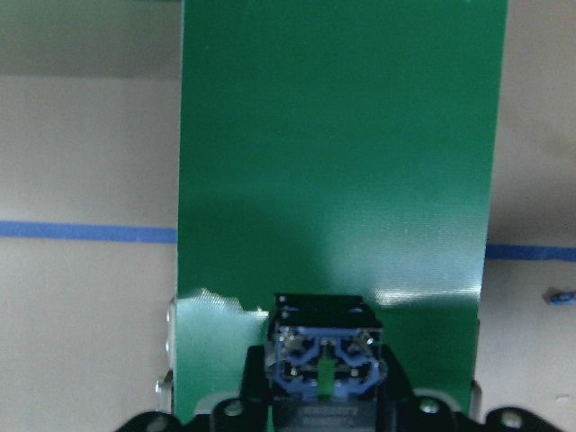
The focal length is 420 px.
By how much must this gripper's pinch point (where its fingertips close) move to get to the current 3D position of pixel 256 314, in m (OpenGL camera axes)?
(-0.029, 0.012, -0.035)

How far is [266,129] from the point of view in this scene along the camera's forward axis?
0.614 feet

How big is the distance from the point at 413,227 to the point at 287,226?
0.195 feet

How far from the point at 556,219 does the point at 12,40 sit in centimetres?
36.3

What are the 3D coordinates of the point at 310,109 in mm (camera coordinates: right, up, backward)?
(8, 48, -188)

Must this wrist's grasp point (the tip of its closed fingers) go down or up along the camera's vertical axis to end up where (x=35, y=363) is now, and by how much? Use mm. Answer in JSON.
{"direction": "down", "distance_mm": 37}

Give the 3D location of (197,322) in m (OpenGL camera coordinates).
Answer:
(-0.044, -0.050, -0.194)

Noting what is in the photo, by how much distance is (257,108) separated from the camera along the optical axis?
0.19 m

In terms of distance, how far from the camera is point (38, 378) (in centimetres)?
26.9

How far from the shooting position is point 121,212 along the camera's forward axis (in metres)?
0.26

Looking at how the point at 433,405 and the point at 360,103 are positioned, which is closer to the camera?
the point at 433,405

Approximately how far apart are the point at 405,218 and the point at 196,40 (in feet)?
0.40

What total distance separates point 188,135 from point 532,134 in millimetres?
222

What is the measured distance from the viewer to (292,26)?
0.18 m

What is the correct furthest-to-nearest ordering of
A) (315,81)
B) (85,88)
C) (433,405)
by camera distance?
1. (85,88)
2. (315,81)
3. (433,405)

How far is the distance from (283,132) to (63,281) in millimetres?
179

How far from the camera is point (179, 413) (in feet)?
0.65

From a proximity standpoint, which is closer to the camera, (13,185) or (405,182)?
(405,182)

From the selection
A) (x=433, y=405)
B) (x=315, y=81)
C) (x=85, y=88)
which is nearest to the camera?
(x=433, y=405)

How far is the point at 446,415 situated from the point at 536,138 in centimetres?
22.7

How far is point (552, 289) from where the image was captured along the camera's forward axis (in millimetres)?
284

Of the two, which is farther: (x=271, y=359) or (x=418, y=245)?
(x=418, y=245)

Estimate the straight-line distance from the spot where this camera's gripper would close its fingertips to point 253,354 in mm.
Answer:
29

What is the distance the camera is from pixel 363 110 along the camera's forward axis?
0.621 ft

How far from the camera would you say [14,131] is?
0.25 meters

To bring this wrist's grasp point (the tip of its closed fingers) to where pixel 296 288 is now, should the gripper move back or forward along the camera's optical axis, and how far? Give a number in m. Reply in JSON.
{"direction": "forward", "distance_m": 0.035}

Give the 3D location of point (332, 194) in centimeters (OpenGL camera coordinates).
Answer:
(1.9, 0.9, -19.2)
